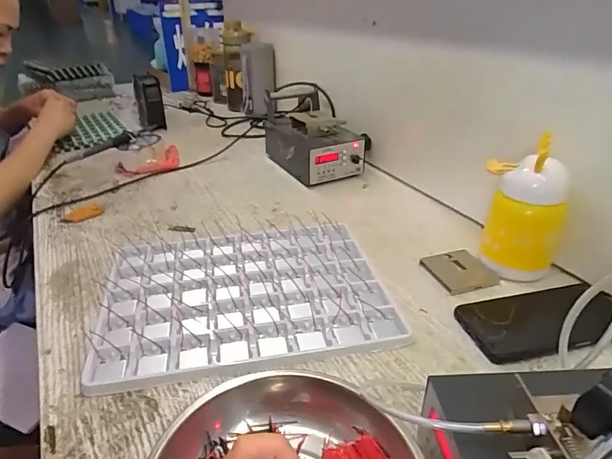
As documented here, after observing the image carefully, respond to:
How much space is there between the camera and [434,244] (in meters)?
0.576

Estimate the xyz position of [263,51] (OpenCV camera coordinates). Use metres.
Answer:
(-0.103, -0.424, 1.035)

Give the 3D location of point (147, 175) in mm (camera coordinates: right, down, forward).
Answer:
(-291, -99, 786)

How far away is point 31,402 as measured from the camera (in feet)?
2.421

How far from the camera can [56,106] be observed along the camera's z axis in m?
0.941

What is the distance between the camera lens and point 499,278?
1.711 feet

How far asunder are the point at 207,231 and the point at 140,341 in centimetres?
21.8

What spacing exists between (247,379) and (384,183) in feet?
1.576

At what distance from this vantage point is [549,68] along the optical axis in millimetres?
551

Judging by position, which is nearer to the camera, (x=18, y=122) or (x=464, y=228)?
(x=464, y=228)

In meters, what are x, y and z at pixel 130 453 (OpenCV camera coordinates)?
(-0.138, 0.175, 0.335)

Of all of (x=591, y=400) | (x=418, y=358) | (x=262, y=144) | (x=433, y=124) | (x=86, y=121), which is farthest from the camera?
(x=86, y=121)

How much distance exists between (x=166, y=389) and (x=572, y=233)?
0.554m

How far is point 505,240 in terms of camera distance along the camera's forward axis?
50.9 cm

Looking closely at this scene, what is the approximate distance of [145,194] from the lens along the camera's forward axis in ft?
2.362

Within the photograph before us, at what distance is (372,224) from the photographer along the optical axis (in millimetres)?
629

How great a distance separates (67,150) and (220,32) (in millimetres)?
648

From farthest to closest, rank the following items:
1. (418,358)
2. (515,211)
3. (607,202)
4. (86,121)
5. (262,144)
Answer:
1. (86,121)
2. (262,144)
3. (607,202)
4. (515,211)
5. (418,358)

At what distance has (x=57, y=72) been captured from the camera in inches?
45.79

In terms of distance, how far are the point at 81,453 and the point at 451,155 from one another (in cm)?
60.8

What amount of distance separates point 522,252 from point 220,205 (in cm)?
42.4

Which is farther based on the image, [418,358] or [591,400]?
[418,358]

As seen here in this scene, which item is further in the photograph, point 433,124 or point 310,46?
point 310,46
